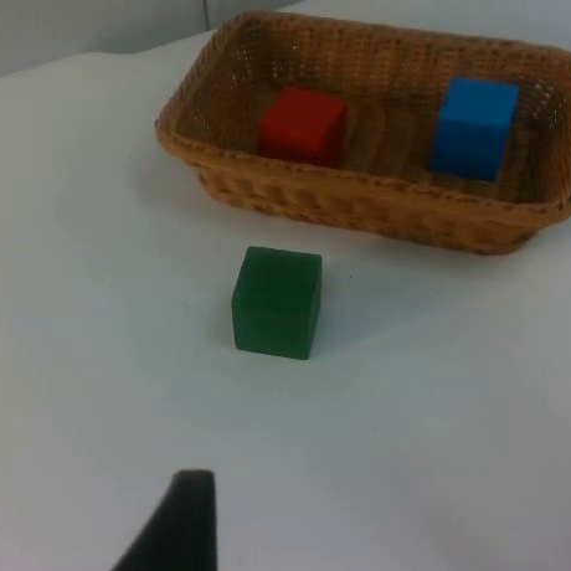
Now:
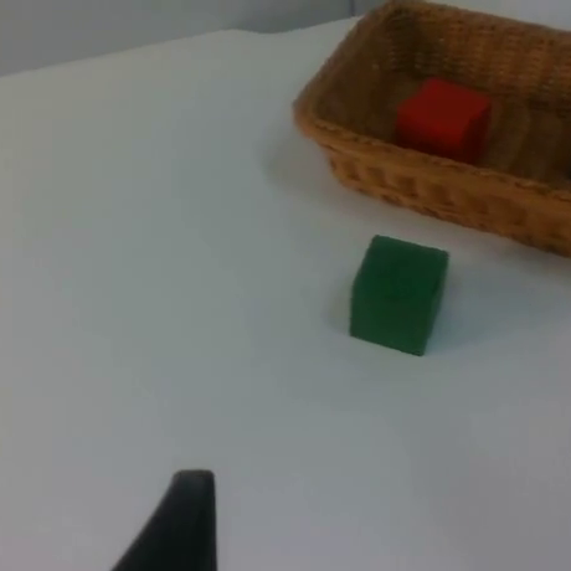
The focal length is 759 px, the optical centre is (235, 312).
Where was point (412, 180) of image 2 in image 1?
[280, 188]
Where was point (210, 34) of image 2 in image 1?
[66, 58]
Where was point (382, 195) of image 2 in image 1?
[253, 205]
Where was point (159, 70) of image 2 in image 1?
[17, 99]
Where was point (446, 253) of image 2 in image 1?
[318, 257]
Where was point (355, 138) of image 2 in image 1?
[219, 152]
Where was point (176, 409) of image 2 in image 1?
[68, 447]
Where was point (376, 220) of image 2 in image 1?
[250, 230]
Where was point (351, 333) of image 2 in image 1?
[237, 346]
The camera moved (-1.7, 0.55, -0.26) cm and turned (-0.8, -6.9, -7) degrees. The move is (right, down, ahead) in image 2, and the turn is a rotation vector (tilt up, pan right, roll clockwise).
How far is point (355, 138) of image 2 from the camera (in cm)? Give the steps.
Match in image 1: (219, 152)
Lens distortion: small
Corrected for the turn = (219, 152) rotated by (0.8, 6.9, 7) degrees = (331, 145)
Disparity in x = 331 − 355 = -24 px
Pixels from centre = 331 − 235 = 96 px
Depth = (focal length × move right − pixels from centre × move ahead) / disparity = (759 × (-1.7) − 96 × (-0.26)) / (-24) = (-1290.3 − (-24.96)) / (-24) = -1265.34 / (-24) = 52.7 cm
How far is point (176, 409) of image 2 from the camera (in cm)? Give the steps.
Match in image 1: (68, 447)
Lens distortion: small
Corrected for the turn = (68, 447) rotated by (0.8, 6.9, 7) degrees = (148, 418)
Disparity in x = 148 − 176 = -28 px
Pixels from centre = 148 − 235 = -87 px
Depth = (focal length × move right − pixels from centre × move ahead) / disparity = (759 × (-1.7) − (-87) × (-0.26)) / (-28) = (-1290.3 − 22.62) / (-28) = -1312.92 / (-28) = 46.9 cm
